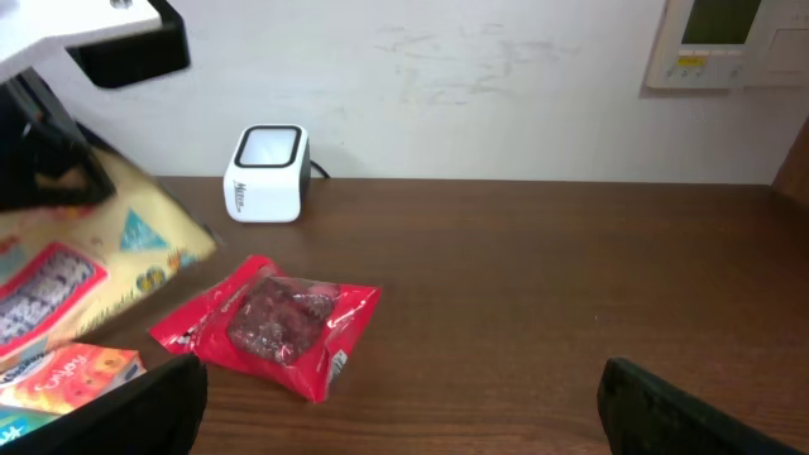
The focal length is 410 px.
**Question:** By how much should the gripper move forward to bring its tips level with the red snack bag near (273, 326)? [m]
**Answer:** 0.161 meters

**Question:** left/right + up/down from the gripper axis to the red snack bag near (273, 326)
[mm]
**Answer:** left 91 millimeters, down 114 millimeters

